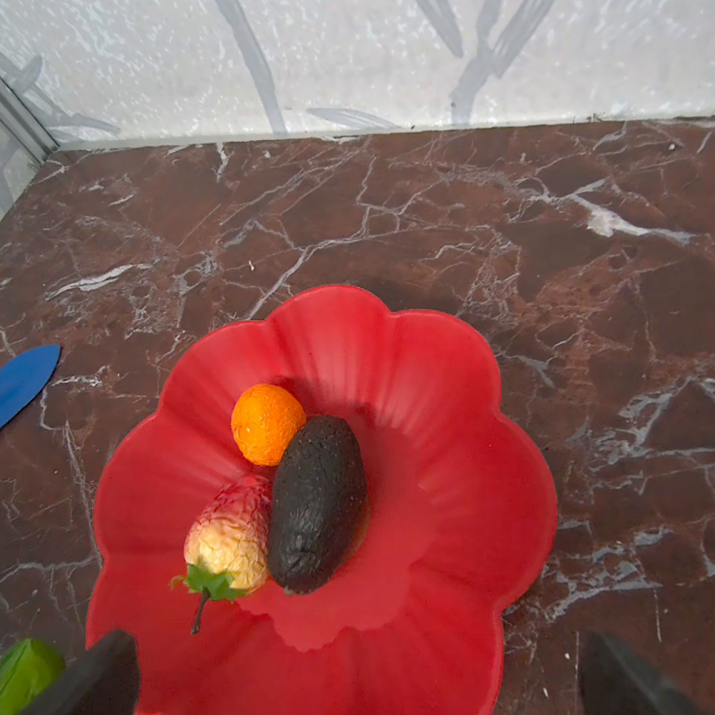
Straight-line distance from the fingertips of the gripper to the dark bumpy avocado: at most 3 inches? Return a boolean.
False
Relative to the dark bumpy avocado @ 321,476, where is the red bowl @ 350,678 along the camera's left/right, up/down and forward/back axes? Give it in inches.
Right: 0.6 inches, down: 3.5 inches, back: 0.8 inches
